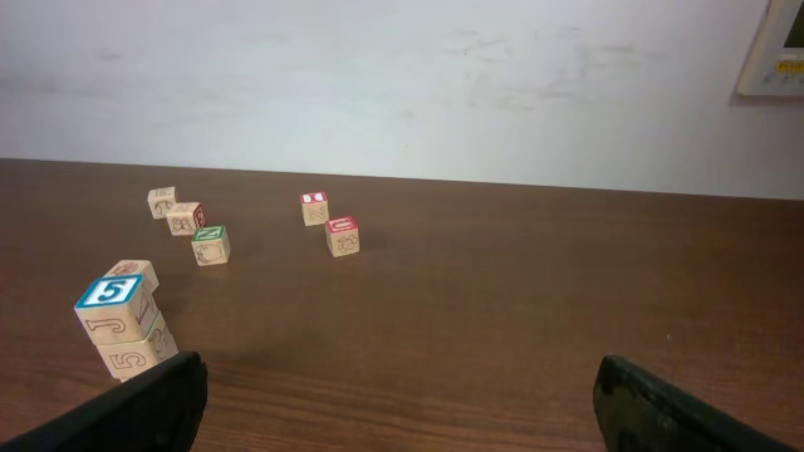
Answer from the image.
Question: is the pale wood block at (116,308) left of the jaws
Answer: Yep

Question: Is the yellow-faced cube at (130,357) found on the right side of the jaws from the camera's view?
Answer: Nope

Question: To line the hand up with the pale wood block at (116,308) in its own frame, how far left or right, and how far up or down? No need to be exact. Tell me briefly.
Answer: Move 17 cm left and 7 cm down.

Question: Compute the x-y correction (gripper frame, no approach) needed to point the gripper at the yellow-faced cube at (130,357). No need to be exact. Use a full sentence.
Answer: It's 17 cm left and 12 cm down in the gripper's frame.

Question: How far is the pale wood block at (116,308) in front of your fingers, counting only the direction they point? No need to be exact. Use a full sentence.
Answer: Along the tool axis, the pale wood block at (116,308) sits beyond the tool tip by 13 cm.

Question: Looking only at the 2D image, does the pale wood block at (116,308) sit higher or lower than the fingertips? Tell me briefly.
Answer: In the 2D image, the pale wood block at (116,308) appears higher than the fingertips.

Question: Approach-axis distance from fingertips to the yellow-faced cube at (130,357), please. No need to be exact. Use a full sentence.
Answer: Only counting the approach direction, the yellow-faced cube at (130,357) is forward of the fingertip plane by 13 cm.

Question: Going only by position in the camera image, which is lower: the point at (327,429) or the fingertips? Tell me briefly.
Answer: In the camera image, the point at (327,429) appears lower than the fingertips.

